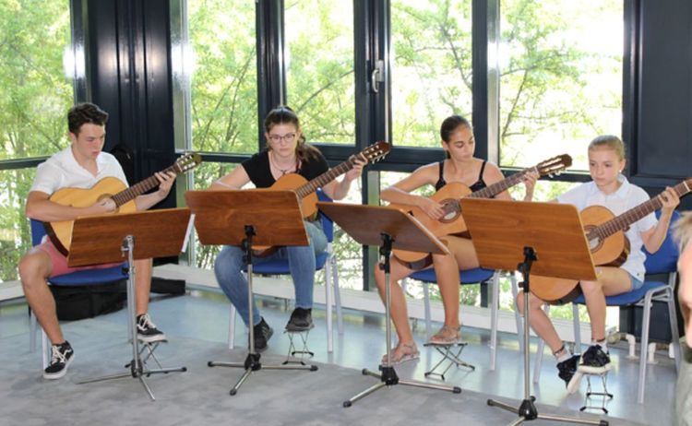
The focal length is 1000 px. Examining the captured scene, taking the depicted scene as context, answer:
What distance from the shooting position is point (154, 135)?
21.1ft

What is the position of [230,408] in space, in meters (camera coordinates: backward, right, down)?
(-3.99, -0.46, 0.78)

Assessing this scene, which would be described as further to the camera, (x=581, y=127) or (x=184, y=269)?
(x=184, y=269)

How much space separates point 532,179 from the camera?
423 cm

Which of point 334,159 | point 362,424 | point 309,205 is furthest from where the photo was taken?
point 334,159

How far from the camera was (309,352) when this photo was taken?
15.6ft

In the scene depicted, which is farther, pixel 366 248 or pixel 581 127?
pixel 366 248

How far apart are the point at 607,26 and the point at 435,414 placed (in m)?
1.99

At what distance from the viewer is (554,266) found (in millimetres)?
3479

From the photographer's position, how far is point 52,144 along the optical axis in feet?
19.9

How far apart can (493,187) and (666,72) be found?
916 millimetres

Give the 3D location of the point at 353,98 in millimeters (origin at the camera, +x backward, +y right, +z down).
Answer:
(-5516, 43, -632)

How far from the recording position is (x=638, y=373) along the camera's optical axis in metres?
4.31

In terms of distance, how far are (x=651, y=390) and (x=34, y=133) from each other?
382cm

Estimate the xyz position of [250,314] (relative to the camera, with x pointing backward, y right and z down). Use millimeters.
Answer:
(-4285, -408, 436)

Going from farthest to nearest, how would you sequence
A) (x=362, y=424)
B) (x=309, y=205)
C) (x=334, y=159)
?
(x=334, y=159)
(x=309, y=205)
(x=362, y=424)

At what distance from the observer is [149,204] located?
4.69 m

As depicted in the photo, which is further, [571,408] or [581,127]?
[581,127]

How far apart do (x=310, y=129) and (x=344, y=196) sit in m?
1.06

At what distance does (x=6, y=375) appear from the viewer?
177 inches

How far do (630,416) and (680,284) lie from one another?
224 centimetres

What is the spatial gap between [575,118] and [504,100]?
0.41 metres

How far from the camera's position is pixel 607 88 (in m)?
4.62
